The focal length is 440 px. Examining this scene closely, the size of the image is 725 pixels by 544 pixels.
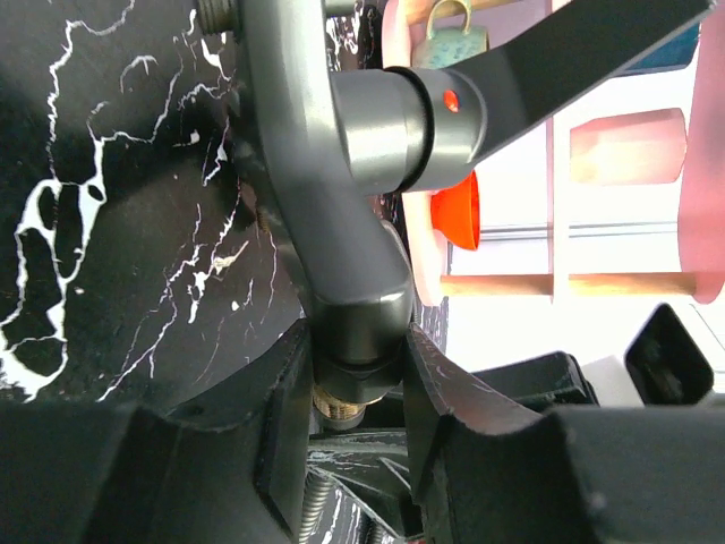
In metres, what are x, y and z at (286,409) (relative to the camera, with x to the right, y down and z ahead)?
(-0.016, 0.028, 0.093)

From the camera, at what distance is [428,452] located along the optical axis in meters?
0.093

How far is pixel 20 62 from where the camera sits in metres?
0.143

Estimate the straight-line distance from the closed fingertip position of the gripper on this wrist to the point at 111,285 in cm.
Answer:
10.1

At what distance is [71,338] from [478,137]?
183 mm

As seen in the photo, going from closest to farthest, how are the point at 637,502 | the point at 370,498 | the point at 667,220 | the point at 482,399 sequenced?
the point at 637,502, the point at 482,399, the point at 370,498, the point at 667,220

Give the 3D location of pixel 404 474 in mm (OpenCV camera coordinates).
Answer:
(17, 83, 185)

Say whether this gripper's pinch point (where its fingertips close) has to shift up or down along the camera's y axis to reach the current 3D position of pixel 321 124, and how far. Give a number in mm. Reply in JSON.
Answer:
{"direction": "up", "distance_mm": 64}

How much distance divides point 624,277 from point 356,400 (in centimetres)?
54.7

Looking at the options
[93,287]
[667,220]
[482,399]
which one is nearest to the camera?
[482,399]

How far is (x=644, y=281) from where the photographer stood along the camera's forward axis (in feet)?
1.824

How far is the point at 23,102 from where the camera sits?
143 mm

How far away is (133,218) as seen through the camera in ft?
0.597

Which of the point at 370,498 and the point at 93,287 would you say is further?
the point at 370,498

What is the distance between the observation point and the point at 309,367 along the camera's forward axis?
13.2cm

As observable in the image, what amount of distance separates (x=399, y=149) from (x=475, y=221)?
482 mm

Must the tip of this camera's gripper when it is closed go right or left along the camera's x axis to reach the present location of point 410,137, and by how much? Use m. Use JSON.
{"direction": "right", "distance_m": 0.021}

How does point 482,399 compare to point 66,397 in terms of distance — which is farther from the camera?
point 66,397

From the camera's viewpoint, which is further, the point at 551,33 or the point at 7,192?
the point at 551,33

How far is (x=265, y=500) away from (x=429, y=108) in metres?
0.160

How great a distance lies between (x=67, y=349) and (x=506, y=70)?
0.224 m

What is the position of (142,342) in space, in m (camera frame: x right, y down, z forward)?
(-0.094, 0.028, 0.185)

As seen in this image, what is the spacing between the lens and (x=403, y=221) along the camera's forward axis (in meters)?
0.572

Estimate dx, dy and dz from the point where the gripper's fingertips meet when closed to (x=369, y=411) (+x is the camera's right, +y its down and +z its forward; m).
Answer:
(0.004, 0.038, 0.037)

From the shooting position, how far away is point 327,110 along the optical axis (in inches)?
5.09

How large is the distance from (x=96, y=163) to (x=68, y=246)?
0.113 ft

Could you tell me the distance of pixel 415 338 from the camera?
0.412ft
